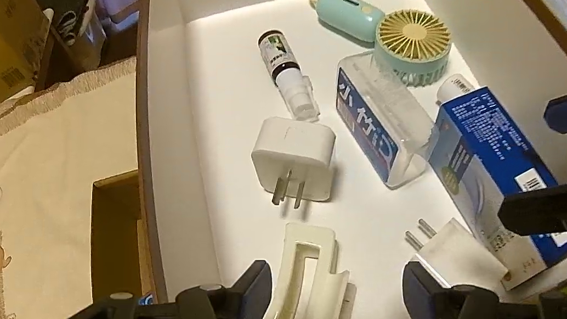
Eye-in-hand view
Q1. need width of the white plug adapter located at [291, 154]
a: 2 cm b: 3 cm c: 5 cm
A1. c

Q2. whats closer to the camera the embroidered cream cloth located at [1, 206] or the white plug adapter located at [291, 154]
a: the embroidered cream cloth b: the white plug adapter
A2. b

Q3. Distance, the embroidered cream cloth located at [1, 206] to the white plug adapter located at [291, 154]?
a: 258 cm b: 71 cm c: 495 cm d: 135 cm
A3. b

